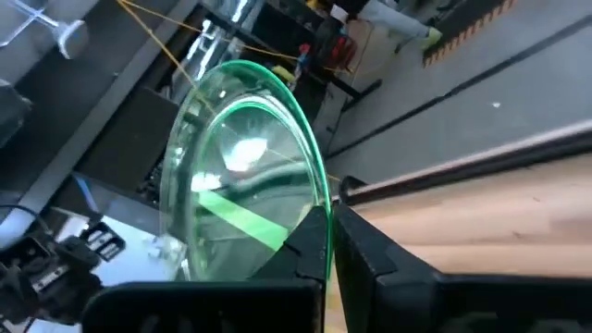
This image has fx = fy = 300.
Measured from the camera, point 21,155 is 8.7 ft away.
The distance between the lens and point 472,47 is 7.1 ft.
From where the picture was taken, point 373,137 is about 9.5 ft away.
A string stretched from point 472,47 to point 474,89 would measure 1.5 ft.
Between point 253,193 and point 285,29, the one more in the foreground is point 253,193.
